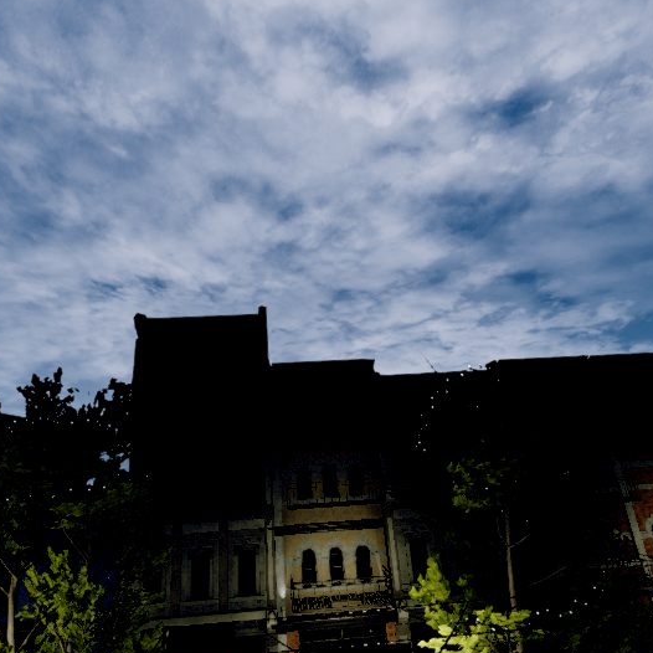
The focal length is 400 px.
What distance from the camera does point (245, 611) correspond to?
12965mm

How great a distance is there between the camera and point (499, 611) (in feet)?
45.3

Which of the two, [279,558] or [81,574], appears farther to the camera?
[279,558]

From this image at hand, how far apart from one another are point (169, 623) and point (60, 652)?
10.3ft

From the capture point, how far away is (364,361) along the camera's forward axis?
1634cm

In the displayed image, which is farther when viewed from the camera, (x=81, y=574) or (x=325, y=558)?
(x=325, y=558)

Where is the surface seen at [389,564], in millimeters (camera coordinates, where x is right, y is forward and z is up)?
(2148, 14045, -8476)

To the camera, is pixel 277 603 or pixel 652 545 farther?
pixel 652 545

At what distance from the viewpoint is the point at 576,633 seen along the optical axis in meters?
9.54

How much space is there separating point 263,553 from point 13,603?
7.28m

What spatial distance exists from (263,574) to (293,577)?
106 centimetres

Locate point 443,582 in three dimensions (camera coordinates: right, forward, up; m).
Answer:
(3.28, 11.41, -7.36)

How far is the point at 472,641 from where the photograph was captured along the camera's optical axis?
929 cm

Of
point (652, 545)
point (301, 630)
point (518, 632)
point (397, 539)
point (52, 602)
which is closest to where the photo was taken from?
point (52, 602)

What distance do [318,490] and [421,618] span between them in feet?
16.3

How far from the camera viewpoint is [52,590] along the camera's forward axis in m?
8.80

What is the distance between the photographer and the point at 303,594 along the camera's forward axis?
536 inches

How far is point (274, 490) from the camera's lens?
14.5 m

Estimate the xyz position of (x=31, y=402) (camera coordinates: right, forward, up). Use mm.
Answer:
(-8213, 10458, -2179)

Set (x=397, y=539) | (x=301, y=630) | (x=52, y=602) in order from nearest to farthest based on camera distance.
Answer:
(x=52, y=602) < (x=301, y=630) < (x=397, y=539)

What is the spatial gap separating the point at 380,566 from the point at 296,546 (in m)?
3.10

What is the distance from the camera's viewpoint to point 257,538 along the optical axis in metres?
14.0

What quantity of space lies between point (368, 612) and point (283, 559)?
330 centimetres
